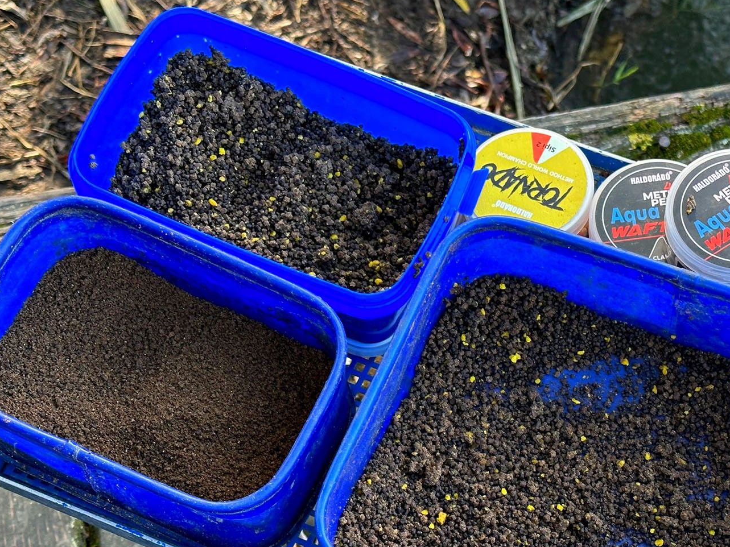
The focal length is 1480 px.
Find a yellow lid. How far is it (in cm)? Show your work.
Pixel: (535, 178)
Opposite edges: (477, 156), (590, 200)
Apparent size = √((590 - 477)² + (200 - 156)²) = 121 px
Real size ≈ 5.7 cm
Distance = focal length × real size / apparent size = 1480 × 5.7 / 121 = 69.7 cm
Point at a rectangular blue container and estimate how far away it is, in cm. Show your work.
Pixel: (314, 93)
Opposite edges: (117, 70), (471, 211)
Apparent size = √((471 - 117)² + (211 - 70)²) = 381 px
Real size ≈ 18.1 cm
Distance = focal length × real size / apparent size = 1480 × 18.1 / 381 = 70.3 cm
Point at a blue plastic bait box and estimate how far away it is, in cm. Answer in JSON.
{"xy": [199, 282], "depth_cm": 65.6}
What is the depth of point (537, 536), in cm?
62.1
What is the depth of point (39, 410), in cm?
62.8
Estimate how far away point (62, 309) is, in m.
0.65
